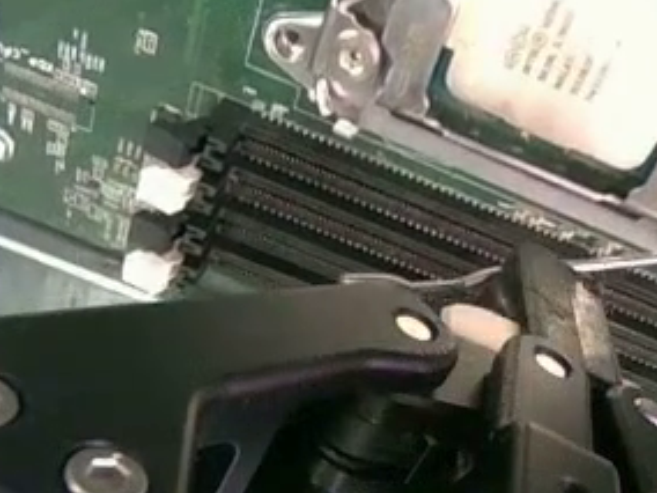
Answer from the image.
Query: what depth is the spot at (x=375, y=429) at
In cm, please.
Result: 10.5cm
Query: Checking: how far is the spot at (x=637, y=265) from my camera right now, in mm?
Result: 177mm
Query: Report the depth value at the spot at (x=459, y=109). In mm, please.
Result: 169mm
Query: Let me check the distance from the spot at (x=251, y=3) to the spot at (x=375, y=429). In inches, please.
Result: 3.8in
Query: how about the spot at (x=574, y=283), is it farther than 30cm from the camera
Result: No
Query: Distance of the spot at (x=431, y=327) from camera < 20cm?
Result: Yes
